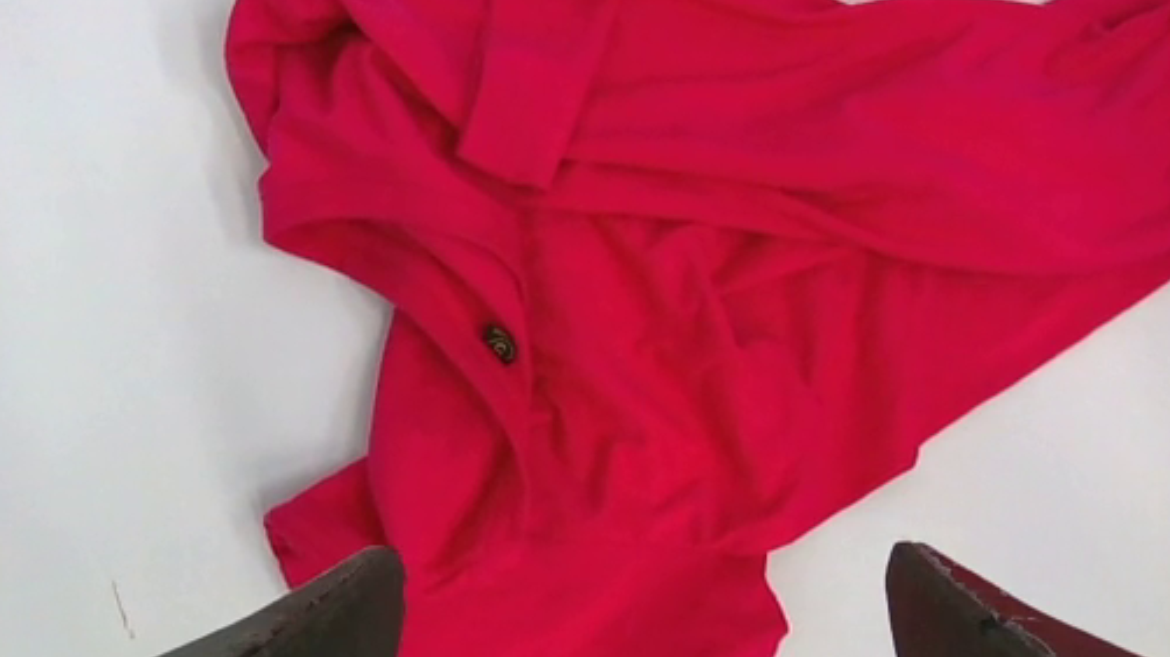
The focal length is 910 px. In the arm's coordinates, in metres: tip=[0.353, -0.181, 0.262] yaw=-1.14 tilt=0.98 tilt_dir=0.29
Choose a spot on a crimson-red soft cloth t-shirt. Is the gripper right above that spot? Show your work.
Crimson-red soft cloth t-shirt: at (709, 229)
Spot straight below the gripper: (531, 548)
Offset right in the image ≈ 0.077 m
Offset up in the image ≈ 0.141 m
Image right, in the arm's axes = (cos(yaw), sin(yaw)) = (cos(-1.14), sin(-1.14)) = (0.418, -0.909)
Image up, in the arm's axes = (-sin(yaw), cos(yaw)) = (0.909, 0.418)
Move = offset right · image right + offset up · image up = 0.077 · (0.418, -0.909) + 0.141 · (0.909, 0.418) = (0.160, -0.011) m
New position = tip + move = (0.353, -0.181) + (0.160, -0.011) = (0.513, -0.192) m
Distance to move = √(0.160² + (-0.011)²) = 0.160 m
Lined up (within 0.02 m)? 0.160 ≥ 0.02, so no
